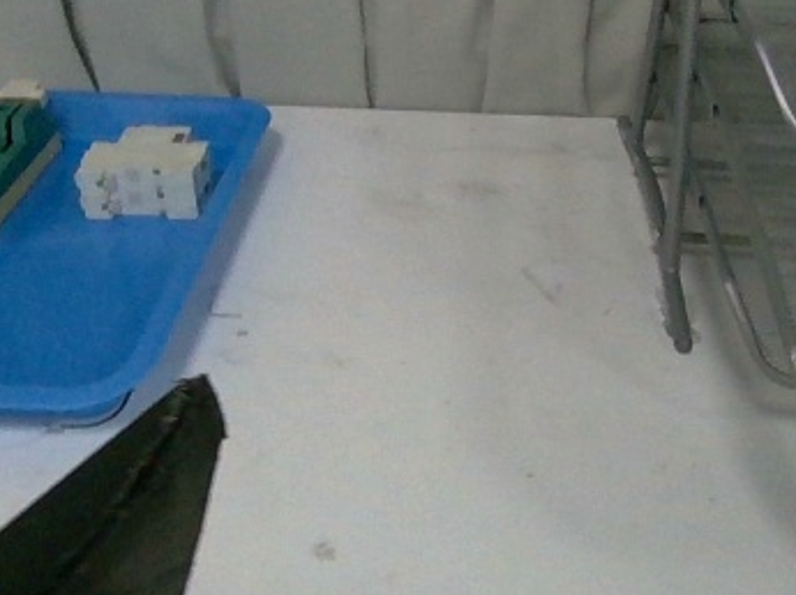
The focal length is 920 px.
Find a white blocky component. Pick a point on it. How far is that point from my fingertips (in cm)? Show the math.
Where the fingertips would meet: at (541, 387), depth ≈ 10.2 cm
White blocky component: at (151, 169), depth ≈ 59.1 cm
Forward = object depth - fingertip depth = 59.1 - 10.2 = 48.9 cm
Right of the fingertips ≈ -20.8 cm
Down from the fingertips ≈ -3.7 cm
Distance = √(forward² + right² + down²) = √(48.9² + (-20.8)² + (-3.7)²) = 53.3 cm
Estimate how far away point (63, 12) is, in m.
0.71
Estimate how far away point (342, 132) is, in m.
0.72
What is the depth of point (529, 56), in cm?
70.9
